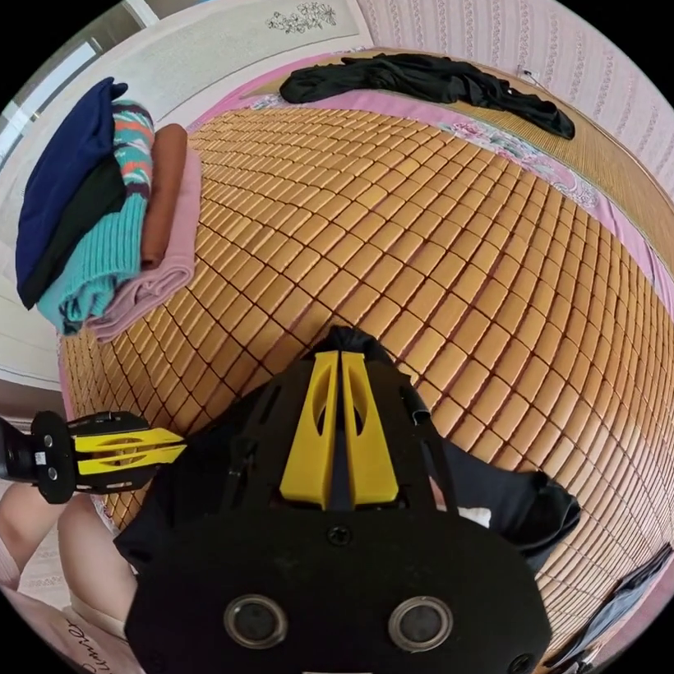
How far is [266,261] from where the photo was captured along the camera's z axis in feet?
0.941

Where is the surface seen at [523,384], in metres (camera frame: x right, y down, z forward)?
(0.191, 0.045, 0.186)

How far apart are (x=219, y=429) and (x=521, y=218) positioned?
47.3 cm

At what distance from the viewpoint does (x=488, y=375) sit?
0.197m

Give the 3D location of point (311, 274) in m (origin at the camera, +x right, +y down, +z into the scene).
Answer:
(-0.030, -0.073, 0.265)

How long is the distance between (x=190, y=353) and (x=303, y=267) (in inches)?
7.33

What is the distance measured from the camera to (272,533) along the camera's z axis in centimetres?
4.0

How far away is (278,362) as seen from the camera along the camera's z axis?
0.794ft

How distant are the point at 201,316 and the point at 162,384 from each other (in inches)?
4.49

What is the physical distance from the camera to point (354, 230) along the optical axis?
0.275 meters

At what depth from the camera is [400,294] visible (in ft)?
0.783

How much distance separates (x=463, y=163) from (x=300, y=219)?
0.934 feet

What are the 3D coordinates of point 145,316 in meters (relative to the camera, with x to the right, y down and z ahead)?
(-0.331, -0.042, 0.316)

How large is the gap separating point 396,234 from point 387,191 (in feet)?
0.279

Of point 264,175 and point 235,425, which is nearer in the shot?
point 235,425

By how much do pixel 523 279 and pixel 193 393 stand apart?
426 millimetres

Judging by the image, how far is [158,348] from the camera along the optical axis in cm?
28.7

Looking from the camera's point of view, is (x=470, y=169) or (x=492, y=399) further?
(x=470, y=169)

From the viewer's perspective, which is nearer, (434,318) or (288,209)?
(434,318)

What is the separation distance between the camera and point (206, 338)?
270 millimetres

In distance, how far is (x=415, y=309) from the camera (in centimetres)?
23.1
